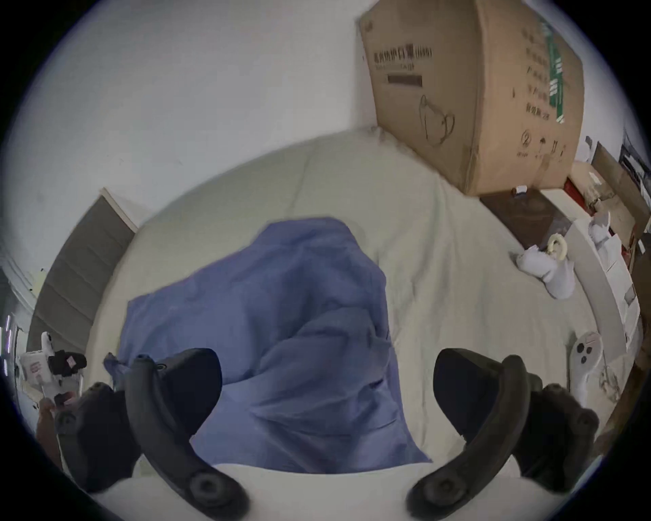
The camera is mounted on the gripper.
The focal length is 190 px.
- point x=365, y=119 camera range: 67.3 cm
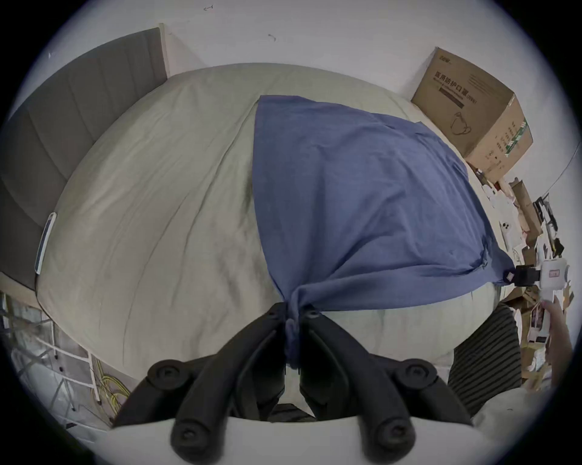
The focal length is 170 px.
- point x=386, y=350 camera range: 15.5 cm
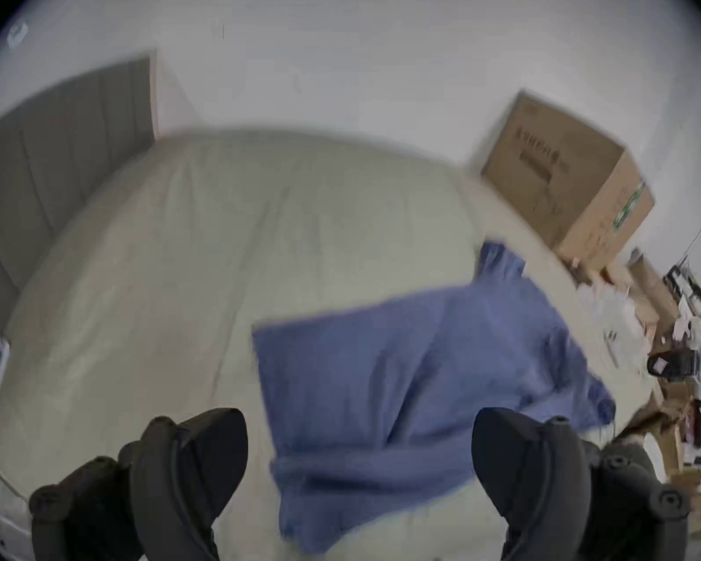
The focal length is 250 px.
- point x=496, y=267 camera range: 50.2 cm
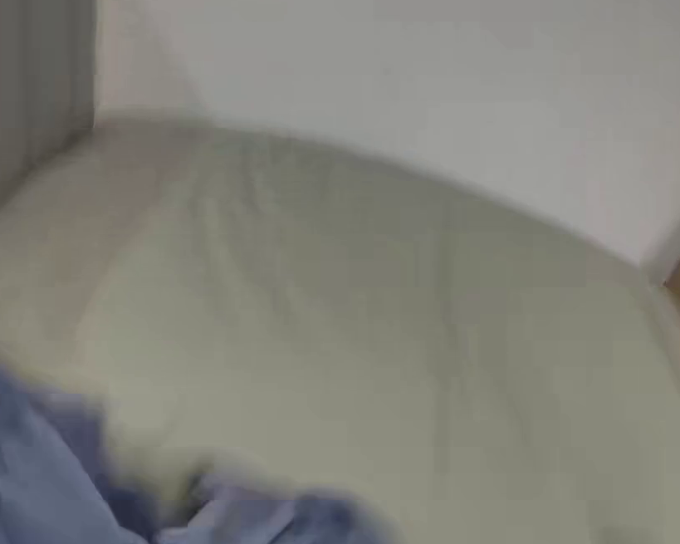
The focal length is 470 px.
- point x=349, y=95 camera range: 96.3 cm
